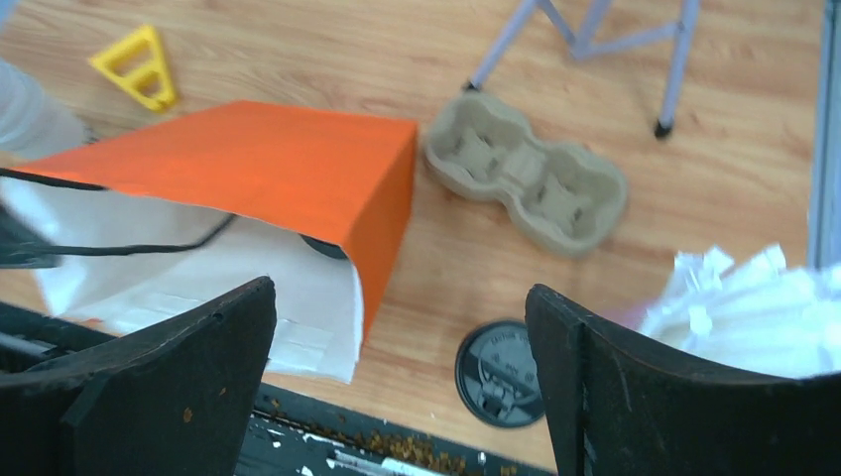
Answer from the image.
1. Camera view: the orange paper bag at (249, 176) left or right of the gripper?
Left.
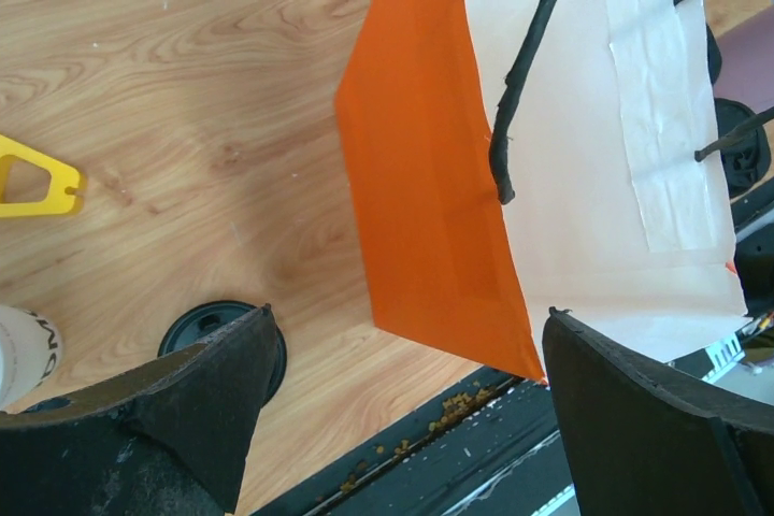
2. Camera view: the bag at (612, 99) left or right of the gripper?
Right.
